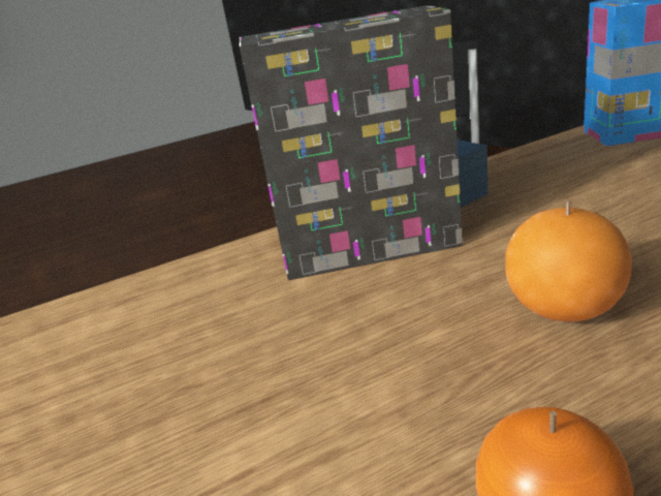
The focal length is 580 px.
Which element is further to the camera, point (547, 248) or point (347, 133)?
point (347, 133)

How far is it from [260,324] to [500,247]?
0.227 m

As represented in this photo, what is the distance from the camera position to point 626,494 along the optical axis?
0.791ft

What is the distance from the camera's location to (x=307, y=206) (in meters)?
0.504

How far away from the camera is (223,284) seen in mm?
545

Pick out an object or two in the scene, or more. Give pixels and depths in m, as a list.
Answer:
- box (640, 68): 0.677 m

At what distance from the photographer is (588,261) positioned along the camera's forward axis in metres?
0.375

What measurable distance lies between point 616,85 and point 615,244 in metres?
0.388

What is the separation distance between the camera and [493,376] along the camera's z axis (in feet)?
1.245

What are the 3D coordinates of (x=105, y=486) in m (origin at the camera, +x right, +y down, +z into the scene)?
(-0.132, 0.140, 0.345)

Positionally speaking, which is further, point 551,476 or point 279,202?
point 279,202

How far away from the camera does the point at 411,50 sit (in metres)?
0.460

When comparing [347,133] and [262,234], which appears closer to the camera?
[347,133]

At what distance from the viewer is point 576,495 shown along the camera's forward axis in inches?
9.21

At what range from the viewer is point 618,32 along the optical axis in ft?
2.161

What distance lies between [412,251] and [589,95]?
38.4 centimetres

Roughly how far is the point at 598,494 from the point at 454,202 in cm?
32.0

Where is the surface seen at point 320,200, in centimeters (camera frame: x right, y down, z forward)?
(-0.9, -4.1, 50.4)
